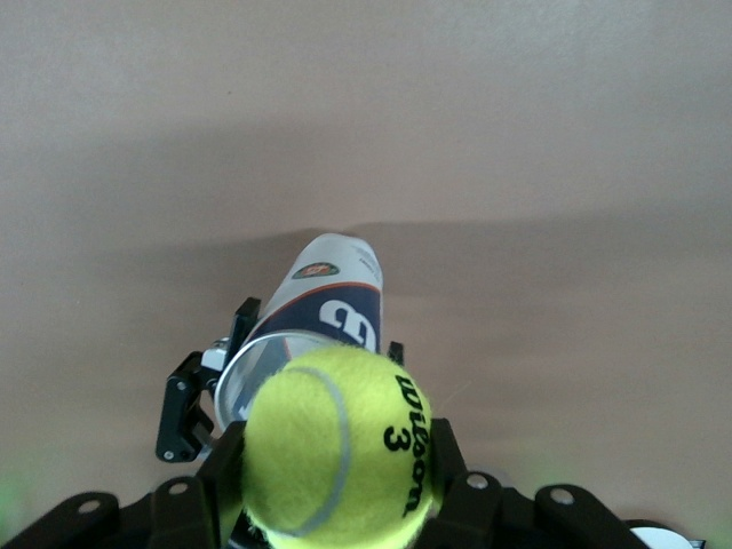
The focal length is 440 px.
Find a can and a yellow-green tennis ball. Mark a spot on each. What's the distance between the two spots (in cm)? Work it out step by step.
Can: at (326, 303), depth: about 24.2 cm
Yellow-green tennis ball: at (336, 431), depth: about 12.4 cm
Gap in the image plane: about 3.2 cm
Depth gap = 24.2 - 12.4 = 11.8 cm
Distance = sqrt(gap in the image plane^2 + depth gap^2) = sqrt(3.2^2 + 11.8^2) = 12.2 cm
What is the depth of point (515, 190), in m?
0.386
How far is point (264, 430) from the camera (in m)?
0.130
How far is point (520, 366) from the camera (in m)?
0.463
